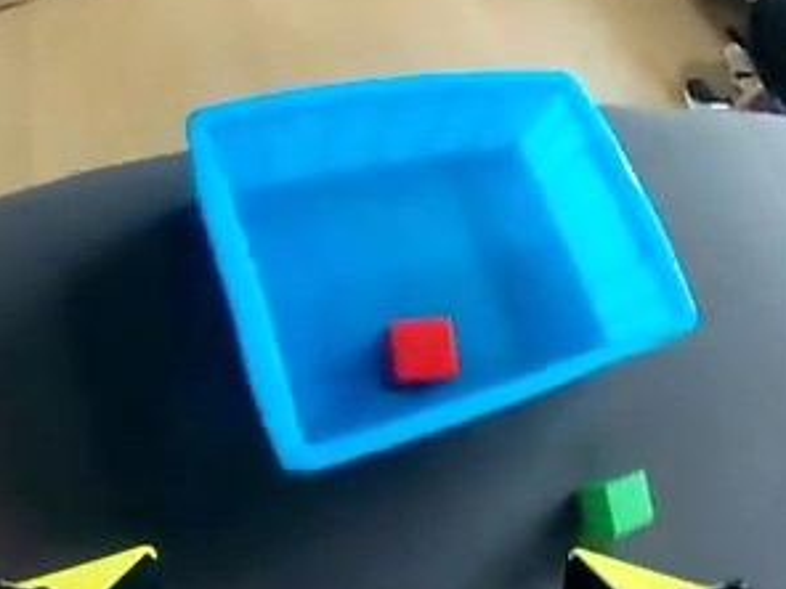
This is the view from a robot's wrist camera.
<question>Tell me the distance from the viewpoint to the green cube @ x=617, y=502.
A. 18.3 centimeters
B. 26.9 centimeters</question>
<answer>B.</answer>
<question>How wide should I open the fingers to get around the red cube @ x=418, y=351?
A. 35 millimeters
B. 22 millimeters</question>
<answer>A.</answer>
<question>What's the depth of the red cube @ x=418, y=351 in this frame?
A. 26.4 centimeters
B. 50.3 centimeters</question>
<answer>A.</answer>
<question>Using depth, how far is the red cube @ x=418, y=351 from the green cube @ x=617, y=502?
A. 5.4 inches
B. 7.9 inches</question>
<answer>A.</answer>
